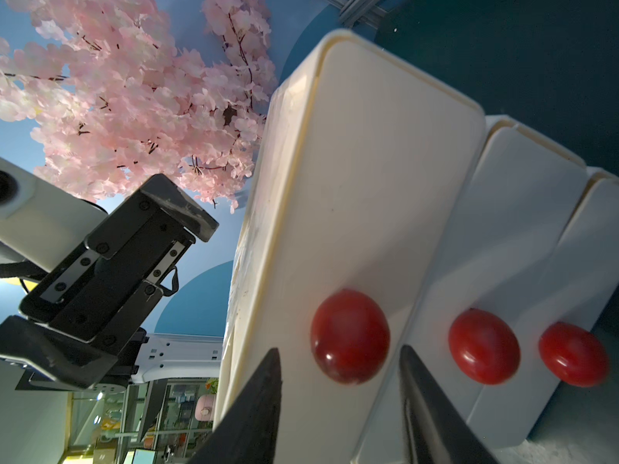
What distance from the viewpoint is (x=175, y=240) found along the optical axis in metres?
0.23

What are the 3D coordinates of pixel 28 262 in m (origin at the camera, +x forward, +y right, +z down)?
(0.195, -0.188, 0.018)

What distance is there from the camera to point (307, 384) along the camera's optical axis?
0.12 metres

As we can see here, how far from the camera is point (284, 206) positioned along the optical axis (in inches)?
3.65

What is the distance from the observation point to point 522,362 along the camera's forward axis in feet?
0.48

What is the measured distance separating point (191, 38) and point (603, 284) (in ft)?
2.51

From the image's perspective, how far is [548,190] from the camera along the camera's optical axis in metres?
0.11

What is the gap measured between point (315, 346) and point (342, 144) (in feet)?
0.22

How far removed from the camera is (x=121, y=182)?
476 millimetres

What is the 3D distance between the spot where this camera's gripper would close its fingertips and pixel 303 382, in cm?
2.6

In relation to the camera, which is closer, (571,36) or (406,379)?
(406,379)

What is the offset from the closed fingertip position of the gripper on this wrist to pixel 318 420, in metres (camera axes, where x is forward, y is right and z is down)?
(0.026, -0.005, 0.034)

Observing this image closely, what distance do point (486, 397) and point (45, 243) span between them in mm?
297

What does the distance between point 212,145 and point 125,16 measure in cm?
21.0

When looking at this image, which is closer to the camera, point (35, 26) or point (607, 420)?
point (607, 420)

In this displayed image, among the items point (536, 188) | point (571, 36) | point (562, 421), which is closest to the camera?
point (536, 188)

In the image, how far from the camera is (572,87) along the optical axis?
7.57 inches

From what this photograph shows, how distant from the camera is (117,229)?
20.5 centimetres

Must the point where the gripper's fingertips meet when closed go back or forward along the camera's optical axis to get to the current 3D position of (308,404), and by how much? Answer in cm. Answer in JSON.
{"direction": "forward", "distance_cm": 2.2}

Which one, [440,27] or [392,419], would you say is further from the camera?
[440,27]

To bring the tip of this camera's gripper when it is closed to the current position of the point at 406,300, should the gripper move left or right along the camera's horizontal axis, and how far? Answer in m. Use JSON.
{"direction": "right", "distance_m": 0.034}

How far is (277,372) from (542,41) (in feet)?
1.13

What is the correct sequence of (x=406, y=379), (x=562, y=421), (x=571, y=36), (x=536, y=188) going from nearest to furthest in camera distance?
(x=406, y=379) < (x=536, y=188) < (x=562, y=421) < (x=571, y=36)

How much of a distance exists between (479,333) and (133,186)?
553 millimetres

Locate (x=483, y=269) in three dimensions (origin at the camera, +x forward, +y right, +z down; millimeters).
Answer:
(119, 84, 17)

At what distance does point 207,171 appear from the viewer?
0.64 metres

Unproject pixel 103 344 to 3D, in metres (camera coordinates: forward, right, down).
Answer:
(0.198, -0.141, 0.072)
